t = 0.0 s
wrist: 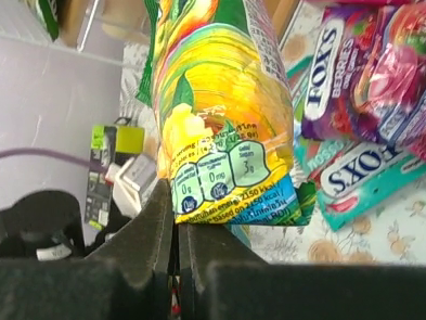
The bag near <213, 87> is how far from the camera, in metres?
0.11
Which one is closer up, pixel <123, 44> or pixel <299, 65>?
pixel <299, 65>
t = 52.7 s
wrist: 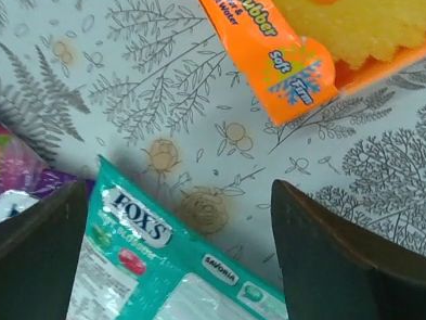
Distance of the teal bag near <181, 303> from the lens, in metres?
0.24
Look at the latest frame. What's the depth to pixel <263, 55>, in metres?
0.16
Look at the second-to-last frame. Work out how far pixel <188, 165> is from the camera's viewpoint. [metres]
0.10
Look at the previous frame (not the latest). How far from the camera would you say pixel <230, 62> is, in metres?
0.11
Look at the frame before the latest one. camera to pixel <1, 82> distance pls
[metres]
0.70
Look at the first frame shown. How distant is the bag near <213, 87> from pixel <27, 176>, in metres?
0.71
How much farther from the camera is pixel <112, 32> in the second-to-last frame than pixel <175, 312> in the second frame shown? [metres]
0.37
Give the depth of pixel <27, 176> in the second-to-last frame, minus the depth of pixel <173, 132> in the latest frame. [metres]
0.50
